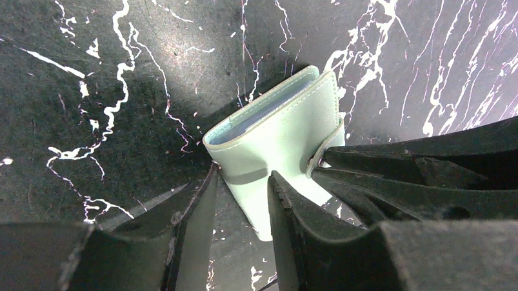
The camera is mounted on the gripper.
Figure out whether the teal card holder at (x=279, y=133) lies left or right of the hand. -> right
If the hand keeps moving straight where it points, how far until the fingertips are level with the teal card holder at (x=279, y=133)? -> 0.010 meters
